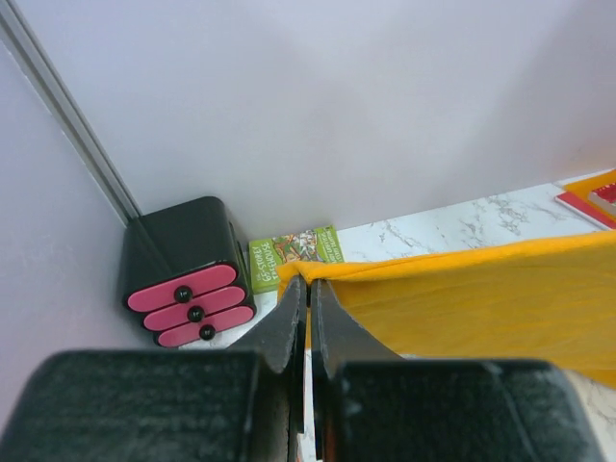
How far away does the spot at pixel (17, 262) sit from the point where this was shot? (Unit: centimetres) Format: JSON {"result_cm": 44.2}
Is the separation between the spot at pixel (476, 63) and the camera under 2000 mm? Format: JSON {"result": true}
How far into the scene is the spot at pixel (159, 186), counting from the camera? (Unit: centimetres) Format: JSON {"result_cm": 73.2}
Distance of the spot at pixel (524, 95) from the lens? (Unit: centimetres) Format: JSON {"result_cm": 73.6}
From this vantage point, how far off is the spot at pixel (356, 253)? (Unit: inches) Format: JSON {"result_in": 32.8}
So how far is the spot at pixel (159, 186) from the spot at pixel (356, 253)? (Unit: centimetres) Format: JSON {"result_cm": 43.0}
